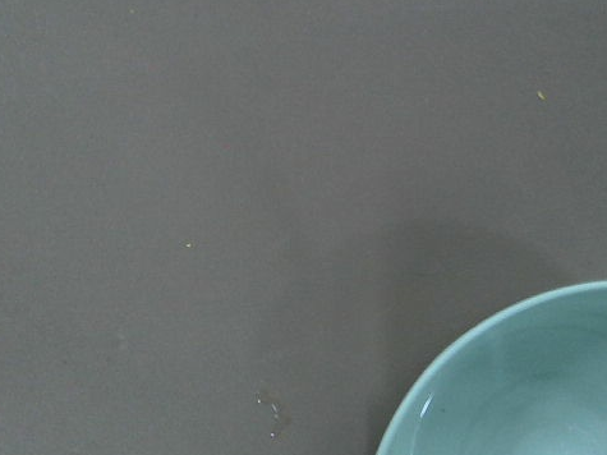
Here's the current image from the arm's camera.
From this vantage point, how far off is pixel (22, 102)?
approx. 7.4 inches
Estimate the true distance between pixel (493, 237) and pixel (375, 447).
approx. 2.9 inches
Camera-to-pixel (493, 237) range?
approx. 7.1 inches
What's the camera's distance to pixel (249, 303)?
approx. 7.3 inches
